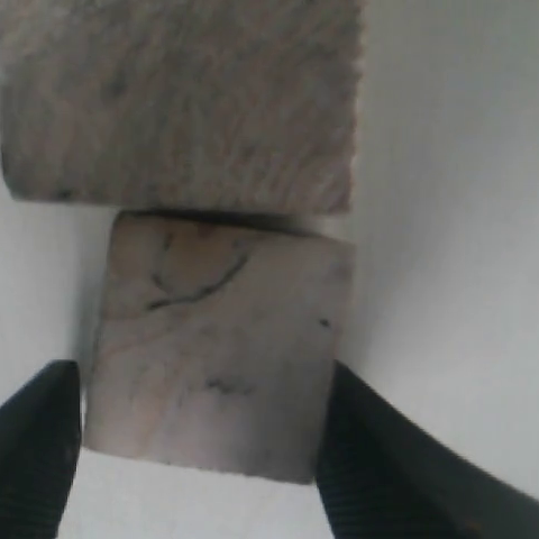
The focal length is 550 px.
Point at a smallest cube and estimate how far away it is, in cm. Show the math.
Pixel: (218, 336)
Edge pixels: (198, 467), (237, 226)
Size in the image = √((237 - 198)² + (467 - 226)²) = 244 px
True size ≈ 3.8 cm
Distance from the camera = focal length · true size / size in the image = 550 · 3.8 / 244 = 8.6 cm
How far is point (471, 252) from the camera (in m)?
0.120
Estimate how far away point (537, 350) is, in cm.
12.0
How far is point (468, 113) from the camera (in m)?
0.118
